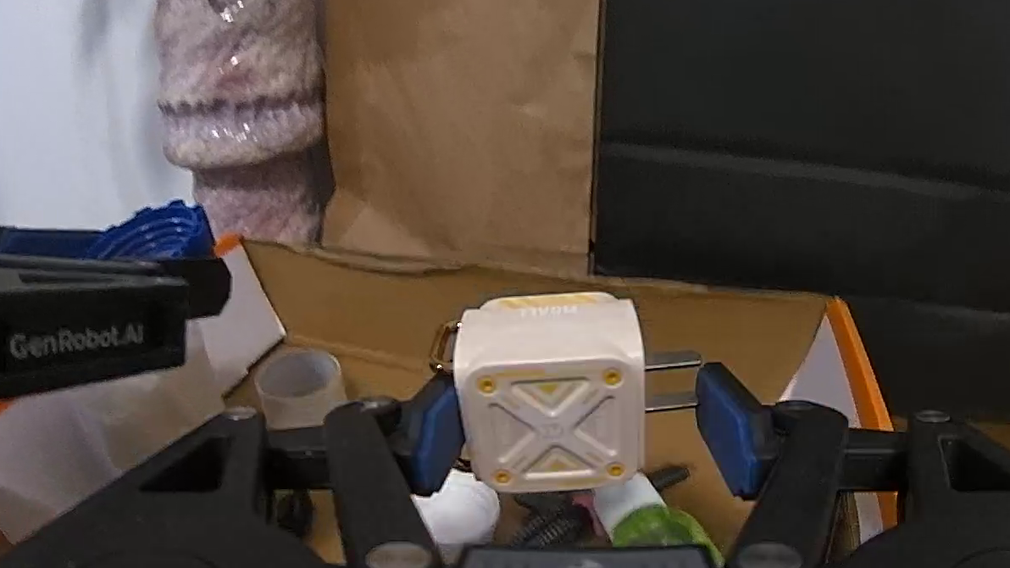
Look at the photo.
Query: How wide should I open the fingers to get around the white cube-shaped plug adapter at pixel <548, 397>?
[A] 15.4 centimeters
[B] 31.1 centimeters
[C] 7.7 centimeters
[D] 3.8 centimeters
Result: D
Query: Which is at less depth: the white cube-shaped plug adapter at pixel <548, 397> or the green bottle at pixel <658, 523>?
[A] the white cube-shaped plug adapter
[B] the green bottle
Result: A
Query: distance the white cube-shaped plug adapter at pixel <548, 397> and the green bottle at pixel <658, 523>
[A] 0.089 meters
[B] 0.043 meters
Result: A
